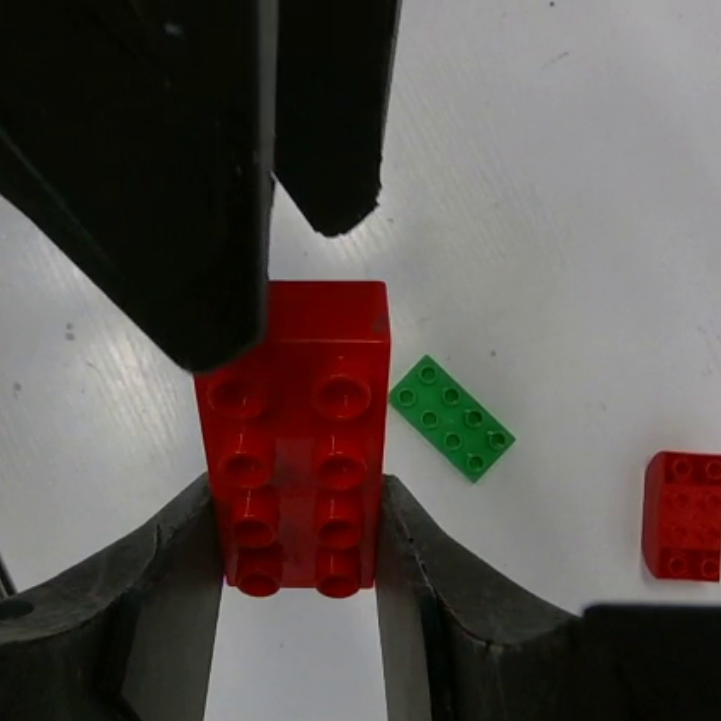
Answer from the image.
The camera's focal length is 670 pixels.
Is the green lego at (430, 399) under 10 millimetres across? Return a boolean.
False

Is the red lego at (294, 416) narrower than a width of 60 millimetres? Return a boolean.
True

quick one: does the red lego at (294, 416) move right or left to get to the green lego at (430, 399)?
Right.

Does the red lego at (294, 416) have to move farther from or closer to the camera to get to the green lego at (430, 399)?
Farther.

